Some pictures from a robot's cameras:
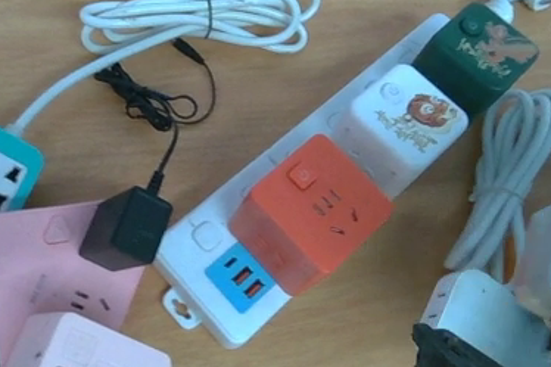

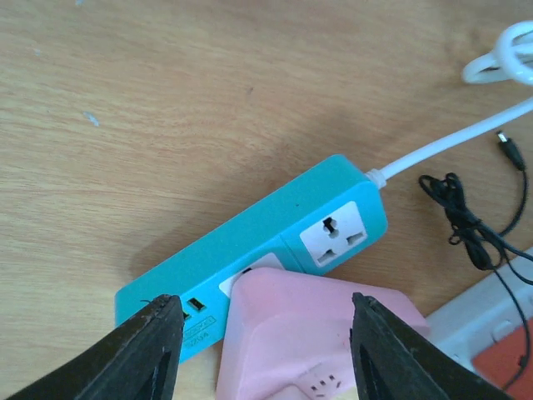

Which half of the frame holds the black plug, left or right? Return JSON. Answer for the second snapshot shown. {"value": "right"}
